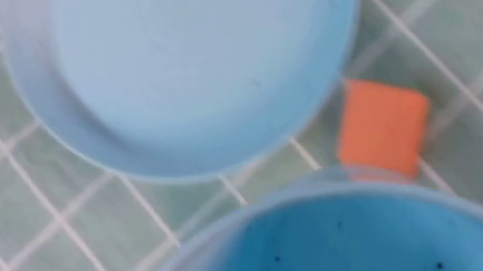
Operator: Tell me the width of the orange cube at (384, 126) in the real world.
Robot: From the image, the width of the orange cube at (384, 126) is estimated at 4.0 centimeters.
